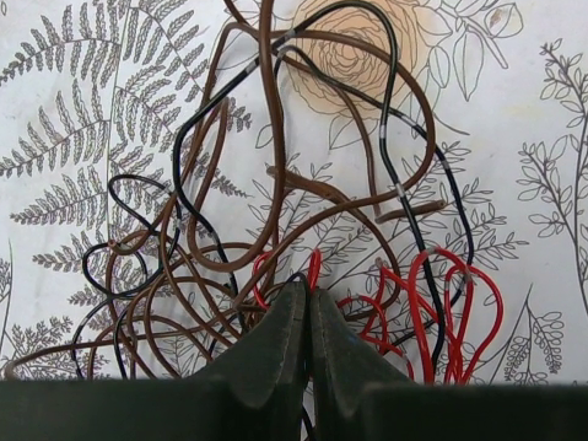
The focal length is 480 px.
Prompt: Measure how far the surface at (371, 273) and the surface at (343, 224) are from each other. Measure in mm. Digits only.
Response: 18

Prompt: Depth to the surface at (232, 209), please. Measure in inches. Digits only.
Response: 6.2

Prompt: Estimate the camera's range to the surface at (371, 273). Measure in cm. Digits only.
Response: 14.9

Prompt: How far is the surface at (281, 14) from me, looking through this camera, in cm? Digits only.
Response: 14.3

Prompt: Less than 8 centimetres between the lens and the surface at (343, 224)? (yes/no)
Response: no

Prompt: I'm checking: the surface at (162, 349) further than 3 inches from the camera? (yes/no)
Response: yes

